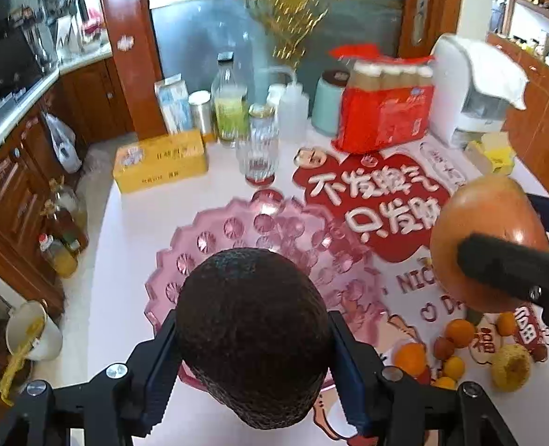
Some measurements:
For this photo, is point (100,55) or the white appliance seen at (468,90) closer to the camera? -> I'd say the white appliance seen at (468,90).
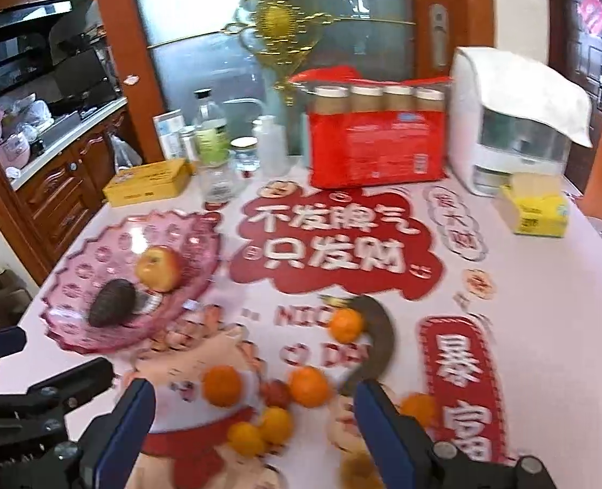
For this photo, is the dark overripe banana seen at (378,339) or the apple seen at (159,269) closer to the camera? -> I'd say the dark overripe banana.
